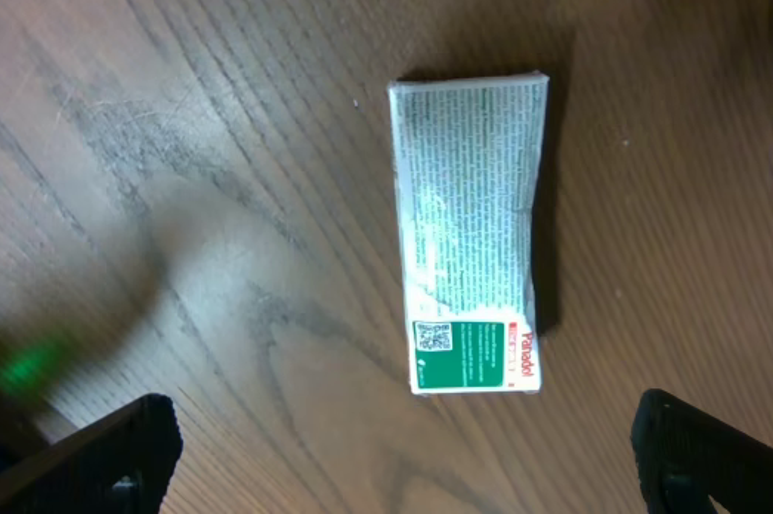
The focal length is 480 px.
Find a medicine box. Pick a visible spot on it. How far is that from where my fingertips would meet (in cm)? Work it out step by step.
Where the fingertips would meet: pixel (388, 418), depth ≈ 9.5 cm
Medicine box: pixel (472, 235), depth ≈ 16.0 cm
Ahead = object depth - fingertip depth = 16.0 - 9.5 = 6.5 cm
Right of the fingertips ≈ 2.7 cm
Down from the fingertips ≈ -3.8 cm
Straight-line distance = √(ahead² + right² + down²) = √(6.5² + 2.7² + (-3.8)²) = 8.0 cm
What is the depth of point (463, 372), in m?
0.188
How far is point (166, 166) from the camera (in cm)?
18.5
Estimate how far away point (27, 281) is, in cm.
20.8
